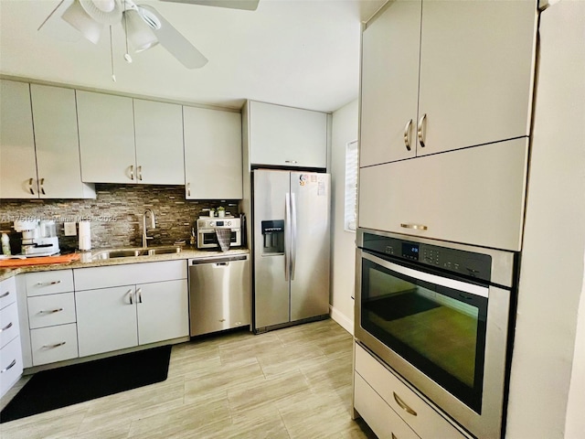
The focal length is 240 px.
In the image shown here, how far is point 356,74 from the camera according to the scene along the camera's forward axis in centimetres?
195

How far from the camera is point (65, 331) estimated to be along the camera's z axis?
196 cm

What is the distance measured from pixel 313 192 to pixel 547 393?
2.15m

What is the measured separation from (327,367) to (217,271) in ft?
4.31

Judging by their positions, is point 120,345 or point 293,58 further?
point 120,345

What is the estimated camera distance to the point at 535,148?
0.71 meters

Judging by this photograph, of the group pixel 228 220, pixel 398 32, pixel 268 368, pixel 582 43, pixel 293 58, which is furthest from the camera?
pixel 228 220

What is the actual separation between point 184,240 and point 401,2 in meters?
2.72

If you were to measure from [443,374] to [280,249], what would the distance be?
1797 millimetres

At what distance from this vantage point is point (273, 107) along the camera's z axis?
8.30ft

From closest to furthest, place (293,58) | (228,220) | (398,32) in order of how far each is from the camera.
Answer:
(398,32) → (293,58) → (228,220)

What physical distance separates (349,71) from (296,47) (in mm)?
524

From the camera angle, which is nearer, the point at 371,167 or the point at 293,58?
the point at 371,167

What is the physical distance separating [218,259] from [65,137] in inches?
66.8

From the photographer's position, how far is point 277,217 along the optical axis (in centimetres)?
252

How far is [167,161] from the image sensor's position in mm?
2445

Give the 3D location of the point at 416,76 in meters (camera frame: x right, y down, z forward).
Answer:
(0.54, -0.63, 1.07)

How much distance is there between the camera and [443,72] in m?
0.95

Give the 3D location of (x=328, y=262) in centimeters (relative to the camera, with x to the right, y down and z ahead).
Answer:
(41, 50, 280)

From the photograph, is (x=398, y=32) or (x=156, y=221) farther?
(x=156, y=221)

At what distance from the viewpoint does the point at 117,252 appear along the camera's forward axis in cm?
246

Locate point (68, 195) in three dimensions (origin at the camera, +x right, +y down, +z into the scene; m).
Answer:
(-2.01, -0.22, 2.18)

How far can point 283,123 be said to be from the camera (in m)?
2.58
